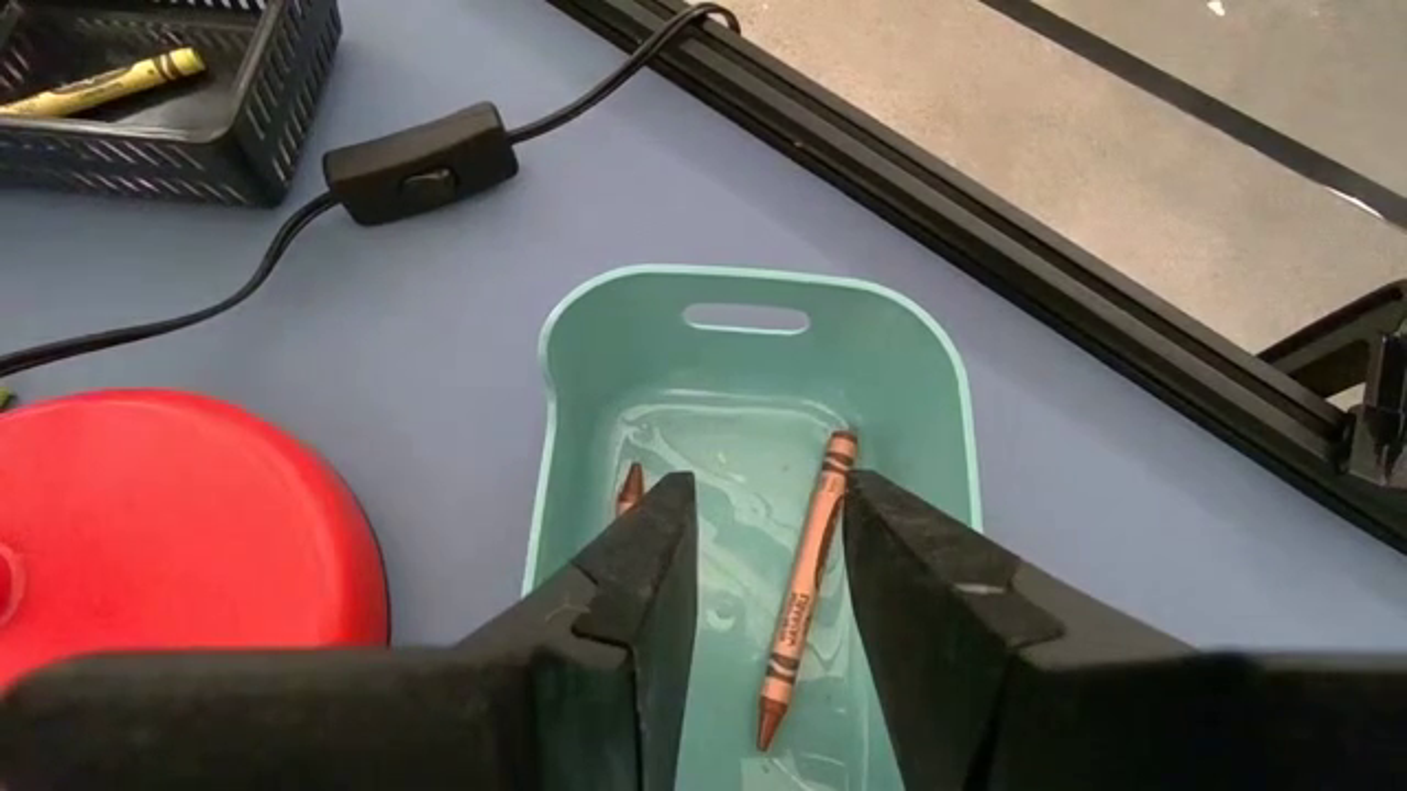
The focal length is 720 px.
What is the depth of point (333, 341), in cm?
23.7
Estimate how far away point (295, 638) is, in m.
0.18
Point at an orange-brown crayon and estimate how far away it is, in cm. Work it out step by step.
Pixel: (803, 583)
Endpoints: (761, 750), (845, 431)
Span in the image = √((845 − 761)² + (750 − 431)²) = 330 px
True span ≈ 9.3 cm
Depth = focal length × true span ÷ span in the image = 720 × 9.3 ÷ 330 = 20.3 cm
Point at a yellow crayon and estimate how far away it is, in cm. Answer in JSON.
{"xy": [100, 82], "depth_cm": 26.1}
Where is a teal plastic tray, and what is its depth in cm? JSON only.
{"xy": [924, 418], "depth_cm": 18.8}
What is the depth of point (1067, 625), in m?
0.06
